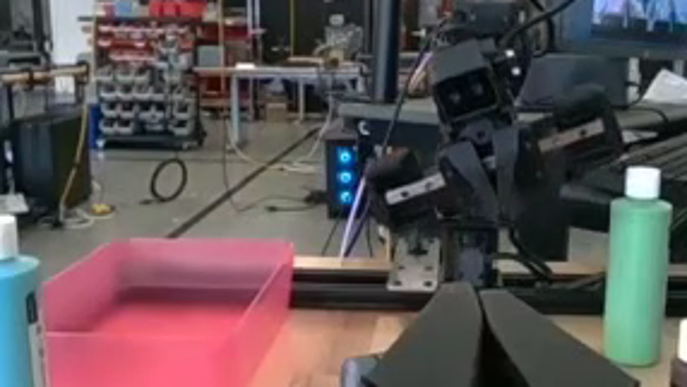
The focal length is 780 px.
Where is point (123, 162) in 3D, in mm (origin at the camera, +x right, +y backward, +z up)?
(-1026, -3751, 148)

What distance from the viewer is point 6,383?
43.0 centimetres

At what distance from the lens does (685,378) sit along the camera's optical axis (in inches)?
17.26

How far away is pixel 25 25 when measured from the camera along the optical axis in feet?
13.602

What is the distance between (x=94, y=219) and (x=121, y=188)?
362 millimetres

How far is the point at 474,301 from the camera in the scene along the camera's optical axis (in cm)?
9.9

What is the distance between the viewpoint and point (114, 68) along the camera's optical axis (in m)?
4.072

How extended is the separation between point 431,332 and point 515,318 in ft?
0.037

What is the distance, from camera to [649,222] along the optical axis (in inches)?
21.59

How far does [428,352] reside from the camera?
82 mm

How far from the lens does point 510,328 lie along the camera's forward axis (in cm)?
9.0

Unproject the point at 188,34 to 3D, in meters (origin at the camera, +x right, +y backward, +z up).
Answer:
(-0.793, -4.086, 0.821)

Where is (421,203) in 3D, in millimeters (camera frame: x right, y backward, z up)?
(55, -542, -7)

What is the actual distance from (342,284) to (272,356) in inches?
5.27

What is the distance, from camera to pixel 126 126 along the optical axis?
162.01 inches
